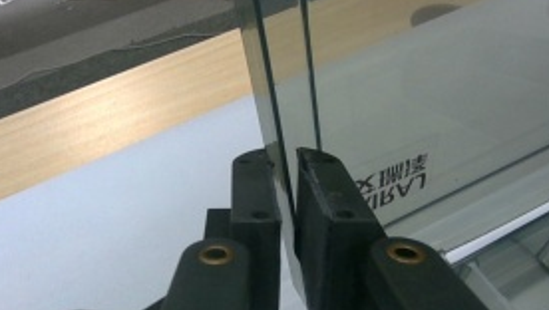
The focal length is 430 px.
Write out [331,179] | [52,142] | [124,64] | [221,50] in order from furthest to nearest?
[124,64], [221,50], [52,142], [331,179]

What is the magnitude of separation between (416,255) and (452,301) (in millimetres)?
12

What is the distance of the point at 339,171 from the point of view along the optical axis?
0.097m

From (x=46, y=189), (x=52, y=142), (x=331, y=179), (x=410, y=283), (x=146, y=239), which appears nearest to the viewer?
(x=410, y=283)

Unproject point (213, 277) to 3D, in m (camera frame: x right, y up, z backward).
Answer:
(-0.009, -0.019, -0.066)

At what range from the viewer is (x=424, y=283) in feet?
0.216

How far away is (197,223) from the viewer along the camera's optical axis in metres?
0.199

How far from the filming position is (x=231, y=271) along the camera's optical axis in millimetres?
67

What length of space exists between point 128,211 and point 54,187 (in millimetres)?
46

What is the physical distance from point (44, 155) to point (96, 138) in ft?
0.108

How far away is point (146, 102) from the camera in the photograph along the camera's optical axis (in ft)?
0.948

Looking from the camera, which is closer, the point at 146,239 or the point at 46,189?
the point at 146,239

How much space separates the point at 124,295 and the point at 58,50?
154.5 cm

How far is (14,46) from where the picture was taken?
152.0cm

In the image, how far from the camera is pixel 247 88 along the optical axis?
29.2 centimetres

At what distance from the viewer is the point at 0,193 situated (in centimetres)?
24.3

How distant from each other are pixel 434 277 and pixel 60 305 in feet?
0.533

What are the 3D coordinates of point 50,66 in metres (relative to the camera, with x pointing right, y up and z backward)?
(-0.765, 0.302, -1.427)

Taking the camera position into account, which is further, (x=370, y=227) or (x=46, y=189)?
(x=46, y=189)

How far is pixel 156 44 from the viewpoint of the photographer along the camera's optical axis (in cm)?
147.5

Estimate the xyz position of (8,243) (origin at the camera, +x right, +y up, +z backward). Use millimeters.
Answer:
(-126, -42, -195)

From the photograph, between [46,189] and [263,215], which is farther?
[46,189]

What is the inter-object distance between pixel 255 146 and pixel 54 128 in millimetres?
145
